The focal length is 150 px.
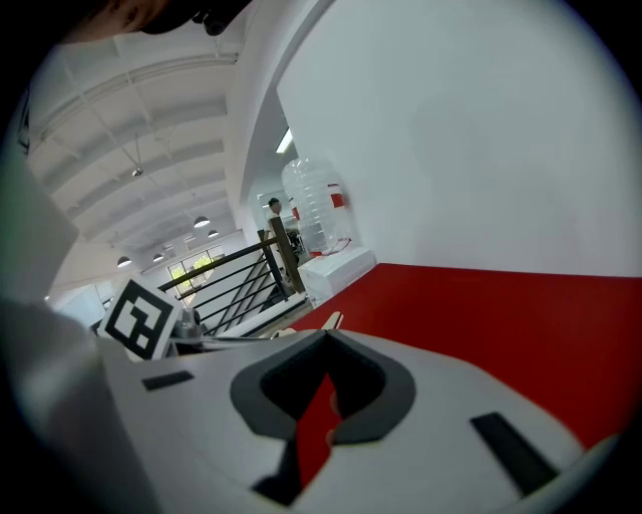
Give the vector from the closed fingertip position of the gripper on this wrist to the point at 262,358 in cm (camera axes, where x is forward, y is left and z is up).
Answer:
(-4.9, 2.0, 0.6)

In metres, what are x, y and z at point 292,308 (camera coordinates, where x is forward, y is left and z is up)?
(2.114, 0.451, -0.788)

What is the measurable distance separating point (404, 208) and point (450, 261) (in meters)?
0.25

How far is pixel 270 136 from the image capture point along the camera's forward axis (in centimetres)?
147.9

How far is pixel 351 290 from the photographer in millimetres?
562

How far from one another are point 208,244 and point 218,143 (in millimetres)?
3594

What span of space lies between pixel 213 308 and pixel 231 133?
3.26 m

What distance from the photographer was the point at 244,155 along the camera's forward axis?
176.8 centimetres

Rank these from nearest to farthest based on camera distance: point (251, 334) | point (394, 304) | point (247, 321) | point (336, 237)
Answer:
point (394, 304) → point (336, 237) → point (251, 334) → point (247, 321)

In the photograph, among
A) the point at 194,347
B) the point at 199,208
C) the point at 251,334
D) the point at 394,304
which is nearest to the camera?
the point at 194,347

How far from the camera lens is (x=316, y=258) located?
2.490ft

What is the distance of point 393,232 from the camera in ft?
1.91

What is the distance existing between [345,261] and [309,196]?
311 mm

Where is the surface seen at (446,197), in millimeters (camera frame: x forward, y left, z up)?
(370, -377, 176)

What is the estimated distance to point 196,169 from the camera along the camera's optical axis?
3.28 m

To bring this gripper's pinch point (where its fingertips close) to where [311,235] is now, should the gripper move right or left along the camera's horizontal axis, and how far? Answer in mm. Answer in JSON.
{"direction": "left", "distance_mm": 45}

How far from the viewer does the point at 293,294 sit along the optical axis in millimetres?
2408

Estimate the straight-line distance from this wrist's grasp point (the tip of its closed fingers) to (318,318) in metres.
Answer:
0.39

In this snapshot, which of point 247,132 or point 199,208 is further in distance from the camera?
point 199,208

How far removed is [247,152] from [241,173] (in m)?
0.78

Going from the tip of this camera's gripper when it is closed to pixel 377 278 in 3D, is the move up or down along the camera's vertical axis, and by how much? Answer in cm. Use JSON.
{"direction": "down", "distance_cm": 4.2}

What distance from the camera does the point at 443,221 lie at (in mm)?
407

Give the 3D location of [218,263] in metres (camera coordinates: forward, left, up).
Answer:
(1.641, 1.291, -0.108)

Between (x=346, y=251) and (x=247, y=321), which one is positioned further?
(x=247, y=321)

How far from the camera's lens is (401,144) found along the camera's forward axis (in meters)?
0.41

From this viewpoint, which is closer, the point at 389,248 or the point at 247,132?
the point at 389,248

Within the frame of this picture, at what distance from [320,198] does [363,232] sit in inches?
10.48
